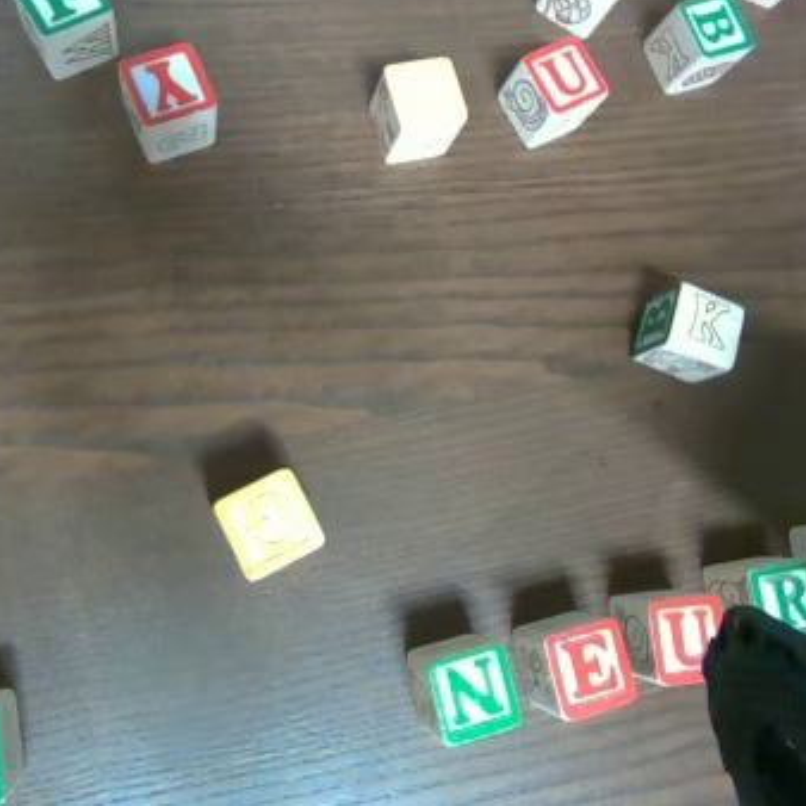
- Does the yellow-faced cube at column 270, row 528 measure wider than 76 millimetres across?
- no
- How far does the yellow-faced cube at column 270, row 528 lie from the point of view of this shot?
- approximately 270 millimetres
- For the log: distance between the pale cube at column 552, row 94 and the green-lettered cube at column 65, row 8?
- approximately 199 millimetres
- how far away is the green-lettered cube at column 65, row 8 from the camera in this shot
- approximately 296 millimetres
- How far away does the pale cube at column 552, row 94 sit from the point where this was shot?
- approximately 325 millimetres
